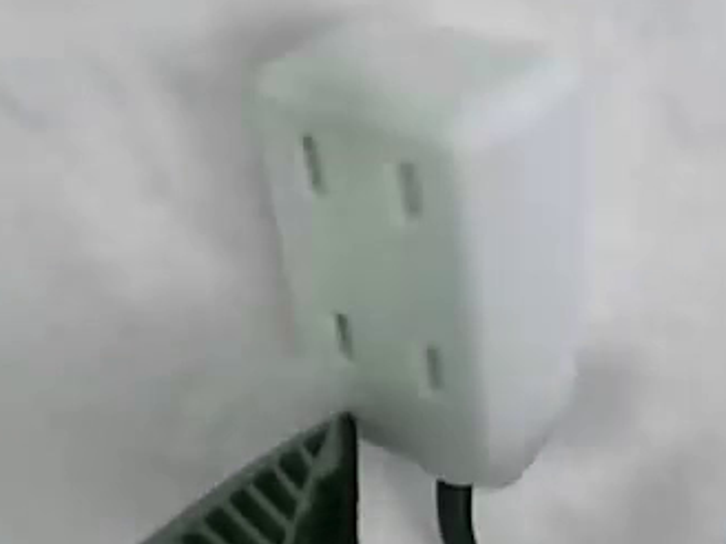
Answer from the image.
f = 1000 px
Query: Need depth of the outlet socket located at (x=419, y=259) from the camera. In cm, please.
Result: 10.8
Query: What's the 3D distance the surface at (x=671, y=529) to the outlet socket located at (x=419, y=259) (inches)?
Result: 2.7
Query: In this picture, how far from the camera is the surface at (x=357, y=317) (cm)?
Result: 12.0
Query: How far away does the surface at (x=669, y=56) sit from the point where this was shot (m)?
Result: 0.116
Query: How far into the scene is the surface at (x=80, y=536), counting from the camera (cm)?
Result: 15.3
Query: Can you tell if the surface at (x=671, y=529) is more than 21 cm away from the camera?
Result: No
